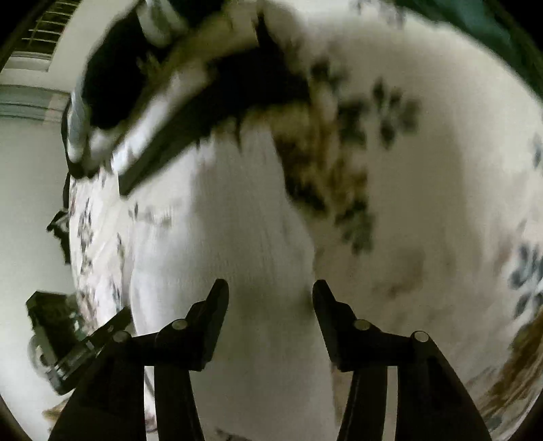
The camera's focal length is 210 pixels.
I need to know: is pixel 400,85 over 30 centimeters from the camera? no
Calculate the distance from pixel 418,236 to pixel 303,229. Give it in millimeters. 94 millimeters
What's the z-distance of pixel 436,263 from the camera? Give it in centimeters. 12.0 centimeters
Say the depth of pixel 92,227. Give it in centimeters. 42.6 centimeters
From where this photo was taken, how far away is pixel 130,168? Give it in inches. 9.3 inches
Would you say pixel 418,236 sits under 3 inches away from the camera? no
